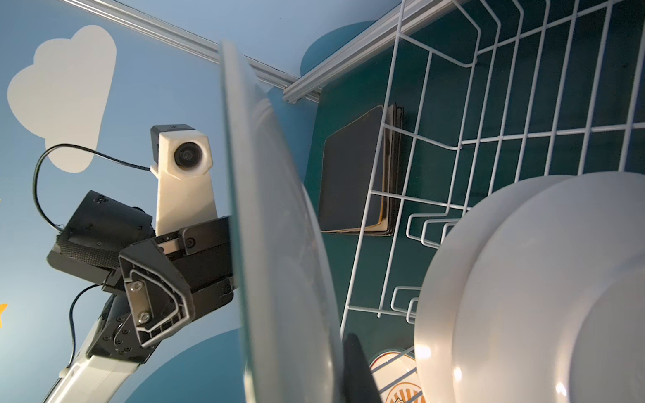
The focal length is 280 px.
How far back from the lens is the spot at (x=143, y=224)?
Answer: 26.6 centimeters or so.
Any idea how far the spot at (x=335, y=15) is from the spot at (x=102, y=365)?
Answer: I get 60.3 centimeters.
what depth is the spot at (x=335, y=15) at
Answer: Around 51.2 centimeters.
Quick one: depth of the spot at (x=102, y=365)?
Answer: 32.0 centimeters.
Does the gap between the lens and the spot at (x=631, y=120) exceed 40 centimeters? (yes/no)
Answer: no
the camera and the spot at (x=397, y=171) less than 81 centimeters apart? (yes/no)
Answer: yes
